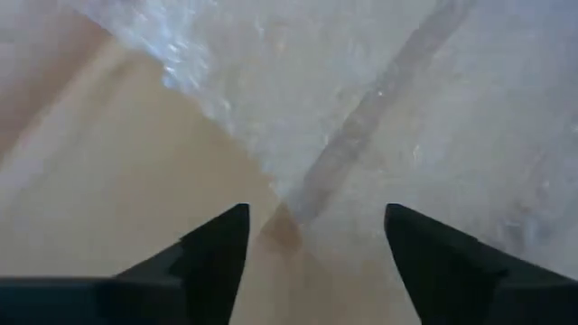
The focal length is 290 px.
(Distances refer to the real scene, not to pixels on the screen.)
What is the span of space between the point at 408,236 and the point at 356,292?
0.063m

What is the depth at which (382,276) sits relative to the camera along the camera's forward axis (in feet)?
0.457

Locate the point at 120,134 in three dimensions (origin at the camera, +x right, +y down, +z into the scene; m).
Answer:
(-0.065, -0.012, 0.111)

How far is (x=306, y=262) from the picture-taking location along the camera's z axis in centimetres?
13.1

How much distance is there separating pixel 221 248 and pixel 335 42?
97 millimetres

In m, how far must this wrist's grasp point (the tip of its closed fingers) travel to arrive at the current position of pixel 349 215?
0.029

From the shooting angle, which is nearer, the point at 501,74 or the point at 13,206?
the point at 13,206

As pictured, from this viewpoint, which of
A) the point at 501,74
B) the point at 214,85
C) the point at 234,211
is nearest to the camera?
the point at 234,211

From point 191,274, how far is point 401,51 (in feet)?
0.411

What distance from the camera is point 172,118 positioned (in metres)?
0.114

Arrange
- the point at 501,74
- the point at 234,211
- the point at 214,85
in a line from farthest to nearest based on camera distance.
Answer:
the point at 501,74, the point at 214,85, the point at 234,211

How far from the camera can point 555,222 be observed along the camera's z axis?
6.26 inches

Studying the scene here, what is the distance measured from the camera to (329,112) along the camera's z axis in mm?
127

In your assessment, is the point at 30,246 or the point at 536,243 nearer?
the point at 30,246

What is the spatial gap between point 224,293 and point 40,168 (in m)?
0.086

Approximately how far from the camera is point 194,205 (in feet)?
0.389

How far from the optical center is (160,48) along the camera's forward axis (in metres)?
0.112

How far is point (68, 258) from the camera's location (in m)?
0.111

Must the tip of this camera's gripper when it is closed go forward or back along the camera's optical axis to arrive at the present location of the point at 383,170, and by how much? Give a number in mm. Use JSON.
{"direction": "forward", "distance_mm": 25}

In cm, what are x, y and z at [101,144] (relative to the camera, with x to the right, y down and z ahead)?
(-7.2, -0.8, 11.0)

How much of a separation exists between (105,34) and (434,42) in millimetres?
139

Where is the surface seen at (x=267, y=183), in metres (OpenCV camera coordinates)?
(-0.010, 0.007, 0.124)

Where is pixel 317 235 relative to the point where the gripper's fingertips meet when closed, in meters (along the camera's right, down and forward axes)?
(0.001, 0.012, 0.021)

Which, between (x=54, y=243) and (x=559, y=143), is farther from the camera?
(x=559, y=143)

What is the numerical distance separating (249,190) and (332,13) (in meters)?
0.083

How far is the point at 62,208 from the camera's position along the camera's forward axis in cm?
10.9

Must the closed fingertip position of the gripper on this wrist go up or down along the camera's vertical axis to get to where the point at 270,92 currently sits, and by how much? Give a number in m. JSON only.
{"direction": "up", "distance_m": 0.050}
